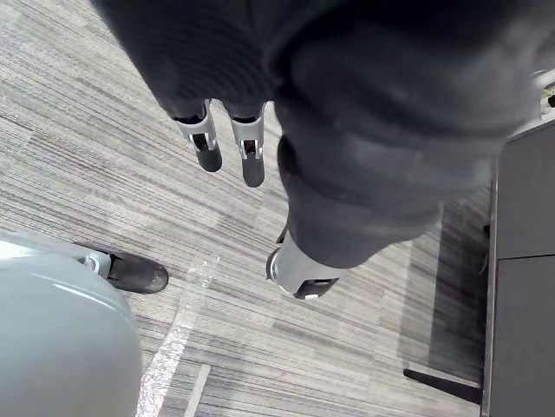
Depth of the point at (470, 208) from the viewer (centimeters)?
105.9 cm

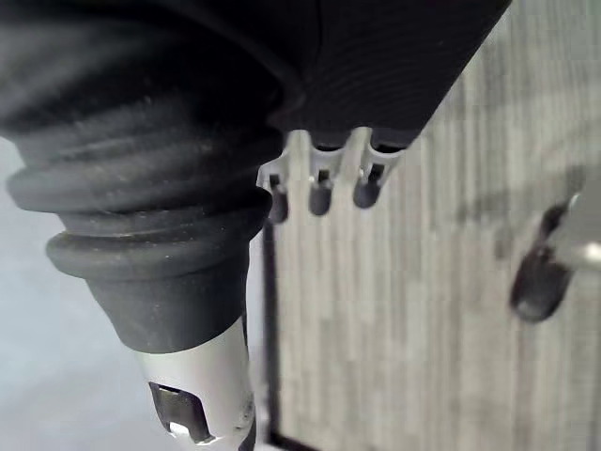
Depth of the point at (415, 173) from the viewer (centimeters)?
54.1 cm

